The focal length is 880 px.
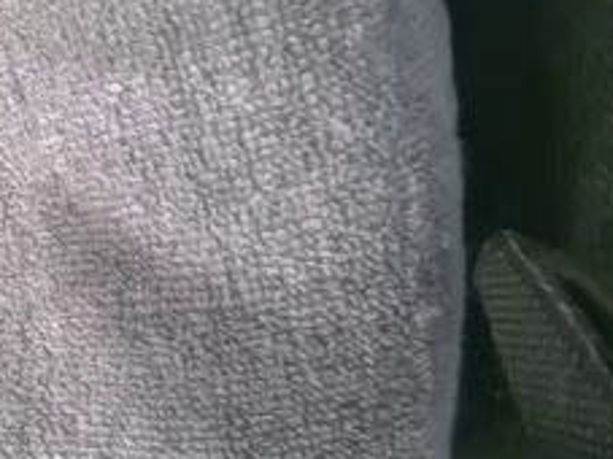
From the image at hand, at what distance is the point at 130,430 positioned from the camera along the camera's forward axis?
13.9 centimetres

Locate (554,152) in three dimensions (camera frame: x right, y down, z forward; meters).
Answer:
(0.039, -0.012, 0.159)

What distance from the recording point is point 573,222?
0.161 metres

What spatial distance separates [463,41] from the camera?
0.157m

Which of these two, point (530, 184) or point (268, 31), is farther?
point (530, 184)

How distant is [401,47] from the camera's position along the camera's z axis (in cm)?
12.4

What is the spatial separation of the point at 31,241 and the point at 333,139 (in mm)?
54

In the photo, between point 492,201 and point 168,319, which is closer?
point 168,319

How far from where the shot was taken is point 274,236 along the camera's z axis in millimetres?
129

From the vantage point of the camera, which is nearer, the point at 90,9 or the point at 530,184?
the point at 90,9

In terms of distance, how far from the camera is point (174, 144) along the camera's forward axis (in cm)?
12.8

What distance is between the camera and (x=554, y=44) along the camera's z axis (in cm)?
15.4

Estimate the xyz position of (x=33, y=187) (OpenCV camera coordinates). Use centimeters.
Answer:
(-4.5, -0.7, 14.0)

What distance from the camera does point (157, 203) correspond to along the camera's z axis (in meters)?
0.133

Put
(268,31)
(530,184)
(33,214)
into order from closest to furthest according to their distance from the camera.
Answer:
(268,31), (33,214), (530,184)

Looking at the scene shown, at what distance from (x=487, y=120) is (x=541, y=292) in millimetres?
50

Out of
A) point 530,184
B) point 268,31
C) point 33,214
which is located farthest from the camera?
point 530,184

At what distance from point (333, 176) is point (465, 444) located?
0.076 metres

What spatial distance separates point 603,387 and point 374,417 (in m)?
0.041

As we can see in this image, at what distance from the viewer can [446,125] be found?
13.2 cm

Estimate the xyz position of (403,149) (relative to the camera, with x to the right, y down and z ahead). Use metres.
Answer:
(0.012, -0.011, 0.127)

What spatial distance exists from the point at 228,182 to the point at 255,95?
0.51 inches
